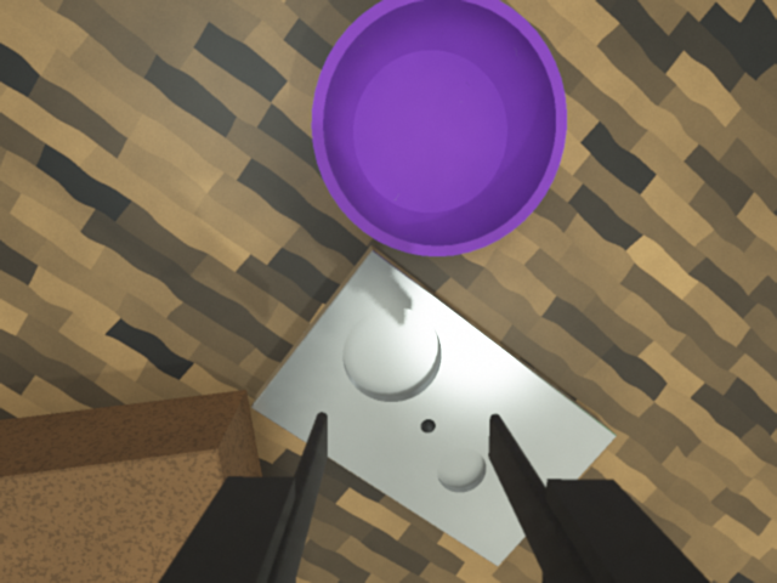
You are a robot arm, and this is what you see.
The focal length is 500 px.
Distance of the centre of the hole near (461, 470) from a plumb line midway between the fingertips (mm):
62 mm
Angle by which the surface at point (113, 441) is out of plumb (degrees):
0 deg
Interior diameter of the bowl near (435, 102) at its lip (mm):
83 mm
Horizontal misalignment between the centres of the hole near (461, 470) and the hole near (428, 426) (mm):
28 mm
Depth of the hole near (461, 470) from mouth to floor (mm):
4 mm
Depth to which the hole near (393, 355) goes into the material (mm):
6 mm
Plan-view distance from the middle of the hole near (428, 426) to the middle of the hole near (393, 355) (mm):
37 mm
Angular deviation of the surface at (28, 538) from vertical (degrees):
90 deg
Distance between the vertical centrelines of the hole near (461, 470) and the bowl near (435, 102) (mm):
147 mm
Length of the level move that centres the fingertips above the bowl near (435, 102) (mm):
94 mm
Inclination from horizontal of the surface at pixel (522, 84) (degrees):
59 deg
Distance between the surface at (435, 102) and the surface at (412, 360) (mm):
107 mm
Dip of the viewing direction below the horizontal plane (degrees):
76 deg
